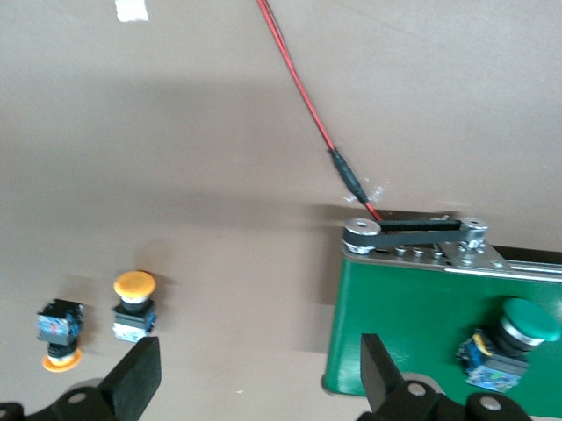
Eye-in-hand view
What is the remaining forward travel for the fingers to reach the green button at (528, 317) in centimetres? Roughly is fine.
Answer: 10 centimetres.
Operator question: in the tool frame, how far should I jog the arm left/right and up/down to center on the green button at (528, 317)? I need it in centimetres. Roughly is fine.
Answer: It's 20 centimetres right and 3 centimetres down.
